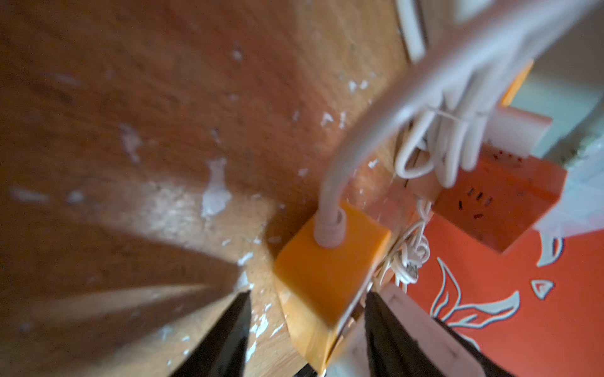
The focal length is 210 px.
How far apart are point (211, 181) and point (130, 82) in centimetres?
2.9

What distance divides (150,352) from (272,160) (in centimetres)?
8.3

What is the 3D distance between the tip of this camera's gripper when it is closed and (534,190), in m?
0.18

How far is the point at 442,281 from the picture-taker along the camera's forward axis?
575 millimetres

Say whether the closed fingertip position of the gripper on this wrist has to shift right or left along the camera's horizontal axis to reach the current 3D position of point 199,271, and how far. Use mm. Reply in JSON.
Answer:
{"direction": "left", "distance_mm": 39}

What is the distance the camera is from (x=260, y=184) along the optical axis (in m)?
0.08

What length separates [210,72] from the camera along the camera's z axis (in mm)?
49

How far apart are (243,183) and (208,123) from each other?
2.3cm

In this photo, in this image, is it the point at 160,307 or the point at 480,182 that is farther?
the point at 480,182

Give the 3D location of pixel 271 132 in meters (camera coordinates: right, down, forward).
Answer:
(-0.011, -0.016, 0.070)

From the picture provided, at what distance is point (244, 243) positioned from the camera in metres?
0.09

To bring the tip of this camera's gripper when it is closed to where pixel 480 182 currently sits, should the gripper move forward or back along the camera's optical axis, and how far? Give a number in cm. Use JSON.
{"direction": "forward", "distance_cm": 8.2}

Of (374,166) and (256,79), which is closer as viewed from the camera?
(256,79)

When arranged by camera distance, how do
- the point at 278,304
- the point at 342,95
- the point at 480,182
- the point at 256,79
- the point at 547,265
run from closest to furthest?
the point at 256,79, the point at 342,95, the point at 278,304, the point at 480,182, the point at 547,265

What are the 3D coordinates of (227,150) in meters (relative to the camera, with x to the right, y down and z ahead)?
(-0.023, -0.009, 0.062)

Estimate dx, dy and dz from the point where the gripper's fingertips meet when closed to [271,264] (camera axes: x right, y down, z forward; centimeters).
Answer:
(-1.8, -1.1, 1.5)

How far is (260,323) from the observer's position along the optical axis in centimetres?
13.7

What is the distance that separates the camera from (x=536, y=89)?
0.22 metres

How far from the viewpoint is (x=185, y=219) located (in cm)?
6.3

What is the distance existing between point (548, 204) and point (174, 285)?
0.23m

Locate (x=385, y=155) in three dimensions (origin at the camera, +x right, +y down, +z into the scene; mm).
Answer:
(56, -17, 148)

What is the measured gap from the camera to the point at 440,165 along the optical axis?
15.4 centimetres

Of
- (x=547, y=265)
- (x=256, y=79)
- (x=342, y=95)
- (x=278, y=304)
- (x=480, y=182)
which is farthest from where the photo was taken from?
(x=547, y=265)

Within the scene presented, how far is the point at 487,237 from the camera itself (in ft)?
0.58

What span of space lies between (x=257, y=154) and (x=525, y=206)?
0.20m

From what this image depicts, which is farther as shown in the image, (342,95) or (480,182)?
(480,182)

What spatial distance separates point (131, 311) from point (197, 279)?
19mm
